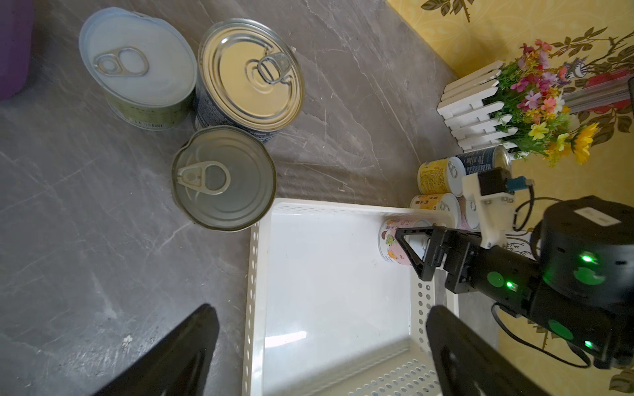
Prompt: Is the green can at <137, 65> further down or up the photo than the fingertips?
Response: up

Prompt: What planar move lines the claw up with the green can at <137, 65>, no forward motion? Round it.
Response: 15 centimetres to the left, 9 centimetres up

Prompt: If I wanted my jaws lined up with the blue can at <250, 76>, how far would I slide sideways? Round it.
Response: 6 centimetres to the left

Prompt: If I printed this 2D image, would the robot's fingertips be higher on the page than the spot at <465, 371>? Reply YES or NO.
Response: YES

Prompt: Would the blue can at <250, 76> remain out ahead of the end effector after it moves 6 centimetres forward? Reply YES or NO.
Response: YES

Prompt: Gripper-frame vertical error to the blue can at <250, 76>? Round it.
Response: 9 centimetres up

